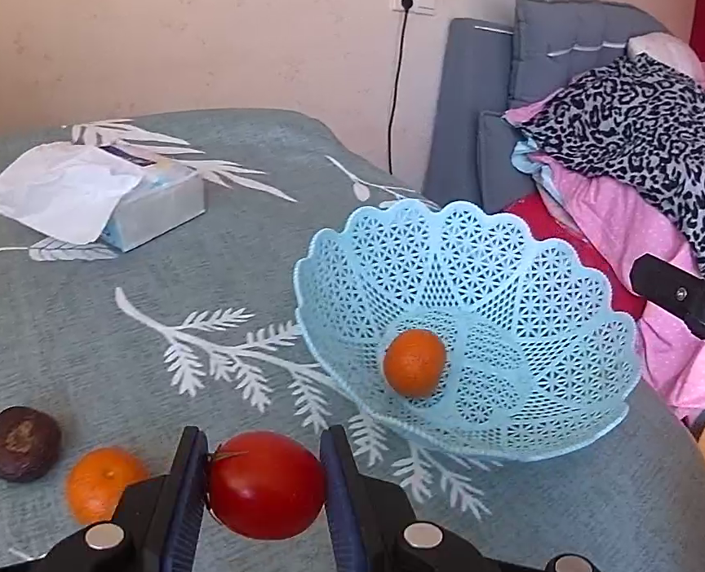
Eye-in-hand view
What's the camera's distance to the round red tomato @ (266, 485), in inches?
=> About 3.9 in.
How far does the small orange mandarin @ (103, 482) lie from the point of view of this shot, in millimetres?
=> Somewhere near 181 mm.
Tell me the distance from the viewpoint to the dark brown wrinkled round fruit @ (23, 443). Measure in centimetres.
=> Approximately 19.4 cm.
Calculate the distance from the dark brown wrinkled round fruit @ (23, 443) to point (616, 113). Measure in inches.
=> About 64.2 in apart.
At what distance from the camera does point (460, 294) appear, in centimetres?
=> Looks like 36.7 cm.
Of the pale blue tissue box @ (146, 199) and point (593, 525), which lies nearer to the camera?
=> Point (593, 525), it seems.
